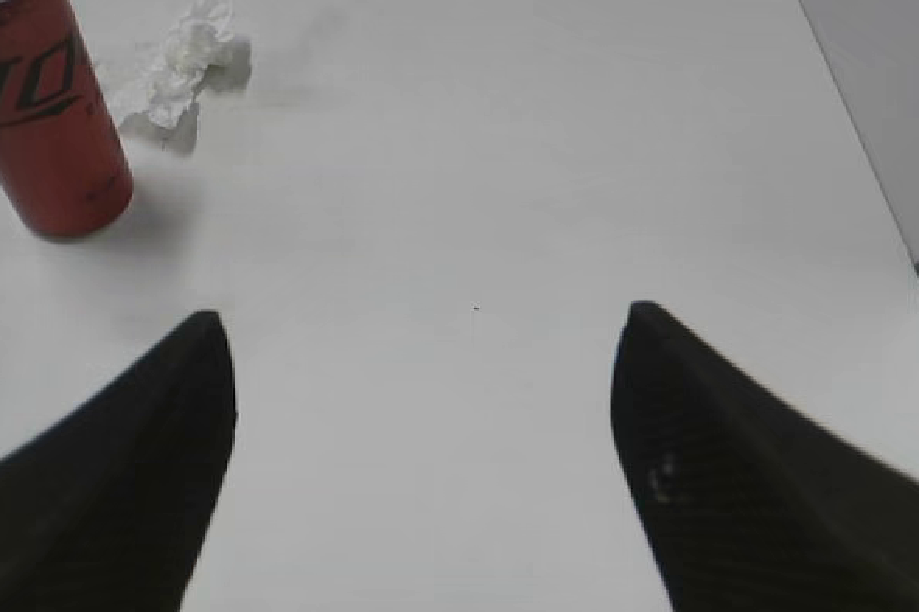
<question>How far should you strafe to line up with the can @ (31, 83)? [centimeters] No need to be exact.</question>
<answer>left: 15 centimeters</answer>
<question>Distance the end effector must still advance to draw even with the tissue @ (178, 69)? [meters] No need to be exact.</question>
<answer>0.33 meters</answer>
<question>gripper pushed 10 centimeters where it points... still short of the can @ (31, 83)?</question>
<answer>yes</answer>
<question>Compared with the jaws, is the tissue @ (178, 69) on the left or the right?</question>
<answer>left</answer>
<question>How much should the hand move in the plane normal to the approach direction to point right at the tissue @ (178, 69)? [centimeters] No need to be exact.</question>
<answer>left: 14 centimeters and down: 3 centimeters</answer>
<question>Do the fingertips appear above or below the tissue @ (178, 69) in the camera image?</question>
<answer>below</answer>
